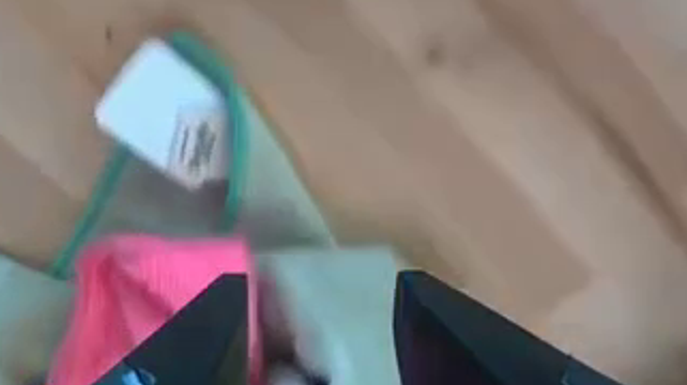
Input: please estimate depth for the surface at x=352, y=375
I need it in cm. Leave out the unit.
Output: 24.5
Input: please estimate depth for the surface at x=617, y=41
I need it in cm. Leave out the unit.
Output: 26.1
Input: please estimate depth for the surface at x=643, y=353
I need it in cm. Leave out the unit.
Output: 33.1
Input: please estimate depth for the surface at x=170, y=11
I need it in cm. Leave out the unit.
Output: 24.8
Input: please estimate depth for the surface at x=334, y=58
I need it in cm. Leave out the unit.
Output: 25.9
Input: please estimate depth for the surface at x=120, y=152
I need it in cm. Leave out the unit.
Output: 27.1
Input: Is the surface at x=608, y=69 less than 20 cm out from the lens? (Y/N)
Output: N
Input: Find the real distance, not the image one, between the surface at x=643, y=353 and the surface at x=352, y=375. I need it in cm. Leave out the unit.
Output: 15.8
